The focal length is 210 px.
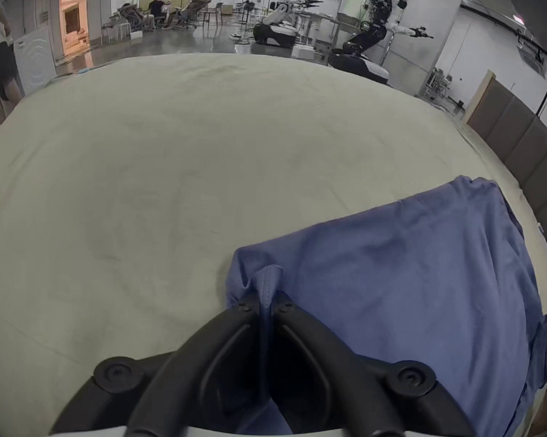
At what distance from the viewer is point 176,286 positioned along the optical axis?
10.5 cm

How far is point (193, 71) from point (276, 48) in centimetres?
344.1

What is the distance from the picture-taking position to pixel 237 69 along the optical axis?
0.330m

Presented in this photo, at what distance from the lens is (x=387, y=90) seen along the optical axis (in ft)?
1.708

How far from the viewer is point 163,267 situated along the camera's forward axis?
0.109 m

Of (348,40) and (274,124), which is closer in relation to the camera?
(274,124)

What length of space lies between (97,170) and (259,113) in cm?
19.2

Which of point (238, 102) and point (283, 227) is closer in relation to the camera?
point (283, 227)

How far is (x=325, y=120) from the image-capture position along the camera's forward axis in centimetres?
25.0

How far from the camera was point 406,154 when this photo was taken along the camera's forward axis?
25.1 centimetres

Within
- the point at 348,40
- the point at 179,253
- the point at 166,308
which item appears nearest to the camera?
the point at 166,308

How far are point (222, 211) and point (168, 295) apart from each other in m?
0.066

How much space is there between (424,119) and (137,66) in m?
0.748

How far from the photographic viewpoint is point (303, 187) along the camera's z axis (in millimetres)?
168

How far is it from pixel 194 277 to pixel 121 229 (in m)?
0.063

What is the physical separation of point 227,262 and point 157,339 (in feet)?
0.205

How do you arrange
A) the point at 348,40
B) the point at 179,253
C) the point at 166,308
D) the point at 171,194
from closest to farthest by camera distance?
the point at 166,308 < the point at 179,253 < the point at 171,194 < the point at 348,40

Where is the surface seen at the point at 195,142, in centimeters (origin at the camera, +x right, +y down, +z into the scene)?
(-7.4, -7.2, 17.6)

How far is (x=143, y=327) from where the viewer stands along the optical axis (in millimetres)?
87

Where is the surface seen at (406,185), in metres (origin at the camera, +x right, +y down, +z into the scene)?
(0.156, -0.037, 0.205)

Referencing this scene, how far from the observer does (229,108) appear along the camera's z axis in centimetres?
22.6

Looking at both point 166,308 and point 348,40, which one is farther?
point 348,40

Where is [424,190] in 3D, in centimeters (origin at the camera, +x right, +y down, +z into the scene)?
(18.9, -3.2, 21.0)
